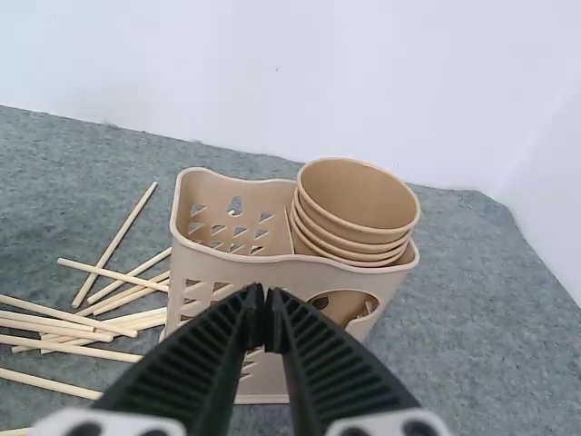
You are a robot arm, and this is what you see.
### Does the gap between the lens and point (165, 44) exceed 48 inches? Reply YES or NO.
NO.

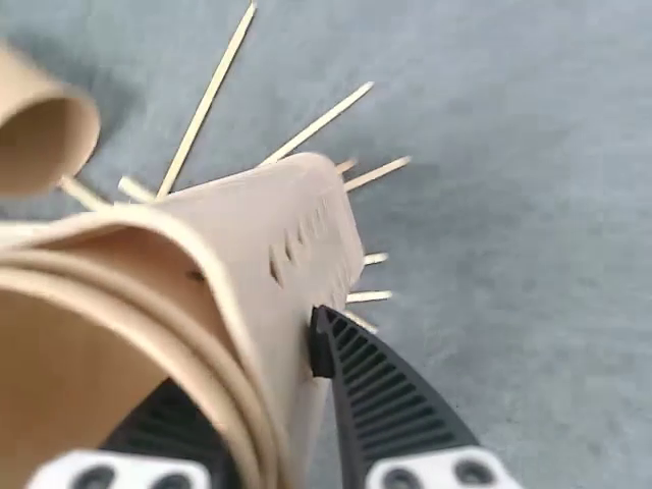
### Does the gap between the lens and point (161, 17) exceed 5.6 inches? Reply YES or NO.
YES.

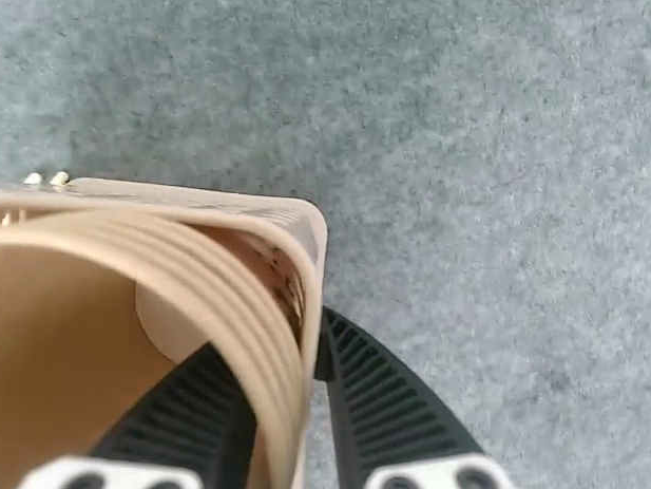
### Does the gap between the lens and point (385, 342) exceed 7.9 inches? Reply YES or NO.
YES.

